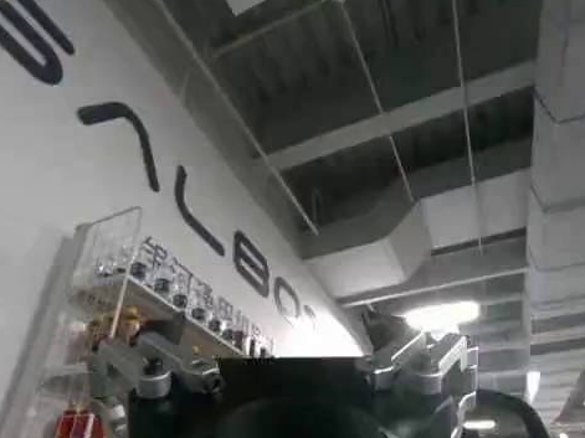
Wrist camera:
[request] The ceiling located at 414,99 to the spot at 250,91, how far?
[reply] approximately 46.0cm
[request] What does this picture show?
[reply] It is an upward view past a dark gripper toward a white wall with large dark lettering, shelves of items and an industrial-style ceiling with beams and ducts.
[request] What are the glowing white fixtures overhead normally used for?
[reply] Lighting the room
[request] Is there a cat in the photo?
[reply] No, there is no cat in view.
